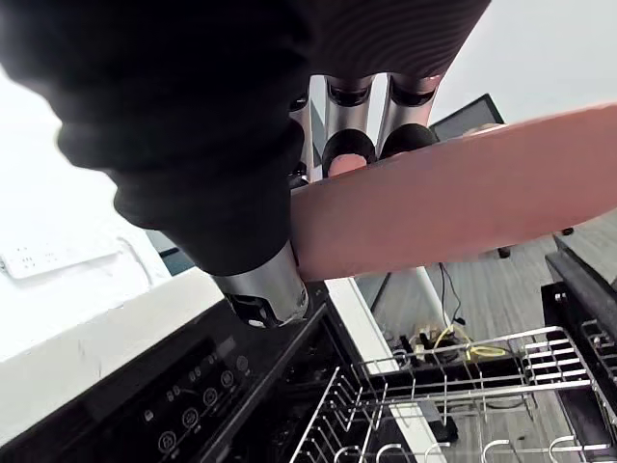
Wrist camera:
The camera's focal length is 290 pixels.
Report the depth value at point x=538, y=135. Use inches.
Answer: approximately 3.0 inches
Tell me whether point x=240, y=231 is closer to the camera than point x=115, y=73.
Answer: no
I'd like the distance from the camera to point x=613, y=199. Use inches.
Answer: approximately 3.1 inches
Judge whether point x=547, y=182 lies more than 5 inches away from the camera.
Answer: no
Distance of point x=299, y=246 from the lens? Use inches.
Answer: approximately 3.5 inches
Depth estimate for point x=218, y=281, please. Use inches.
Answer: approximately 3.3 inches
